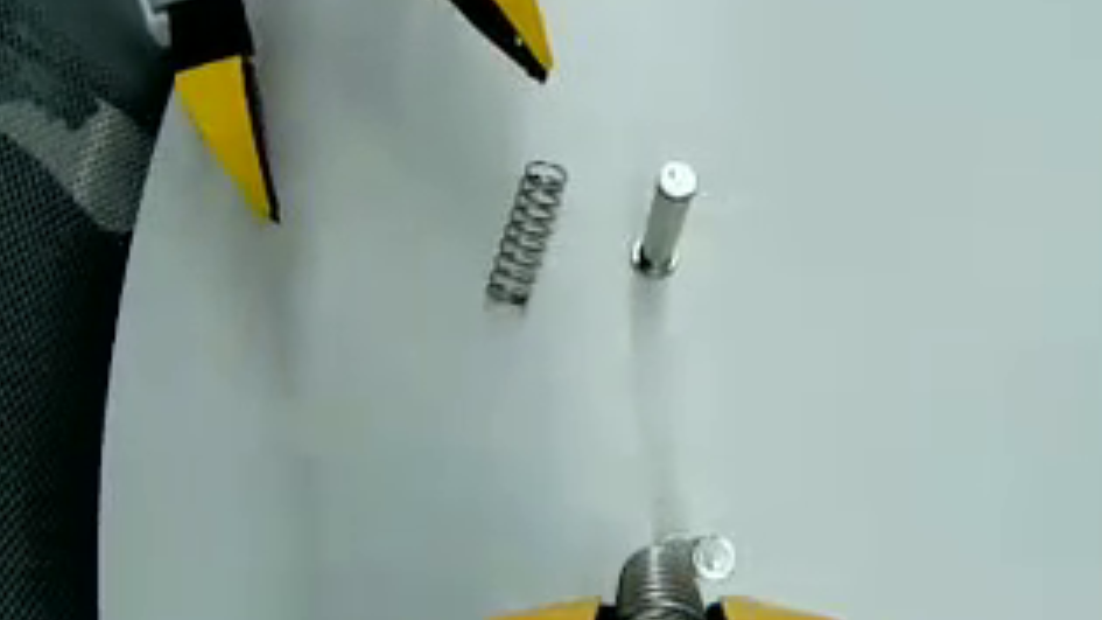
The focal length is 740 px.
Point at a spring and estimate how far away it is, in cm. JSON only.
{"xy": [530, 229], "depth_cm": 26.1}
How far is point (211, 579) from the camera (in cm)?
20.0
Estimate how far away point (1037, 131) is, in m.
0.322
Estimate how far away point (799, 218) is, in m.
0.284
